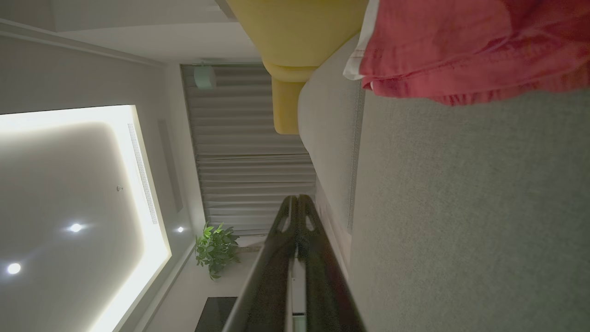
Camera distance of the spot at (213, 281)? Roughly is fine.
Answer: 11 feet
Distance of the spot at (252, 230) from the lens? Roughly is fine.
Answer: 14 feet
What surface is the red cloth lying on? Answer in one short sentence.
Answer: It is lying on a grey fabric surface that looks like a sofa.
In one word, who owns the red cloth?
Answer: Unknown
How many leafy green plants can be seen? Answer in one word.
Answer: One
